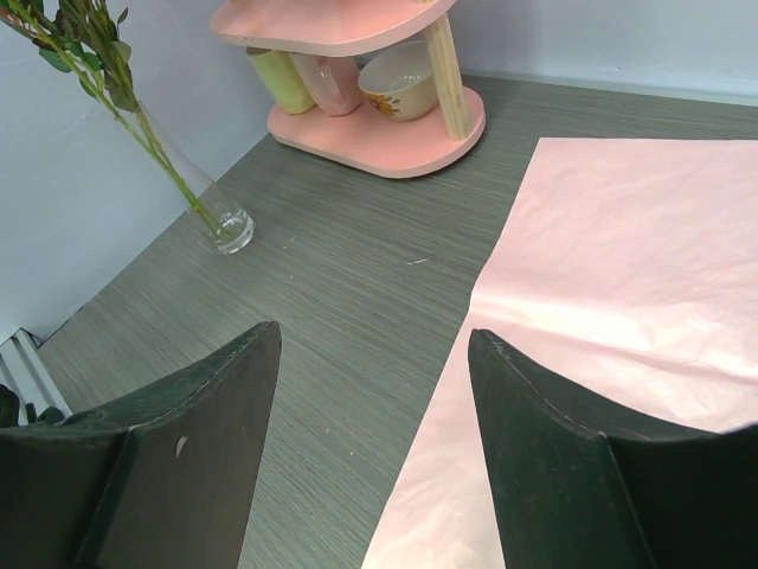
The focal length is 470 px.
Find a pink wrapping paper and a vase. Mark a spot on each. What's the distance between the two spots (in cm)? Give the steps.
Pink wrapping paper: pixel (620, 275), depth ≈ 41.8 cm
Vase: pixel (217, 213), depth ≈ 61.1 cm
Offset across the image ≈ 44.1 cm
Depth offset = 61.1 - 41.8 = 19.3 cm
Distance = √(offset across the image² + depth offset²) = √(44.1² + 19.3²) = 48.1 cm
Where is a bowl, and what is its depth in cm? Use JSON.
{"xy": [396, 82], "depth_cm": 58.0}
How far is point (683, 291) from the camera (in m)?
0.39
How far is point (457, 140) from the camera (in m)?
0.56
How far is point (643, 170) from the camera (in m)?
0.48
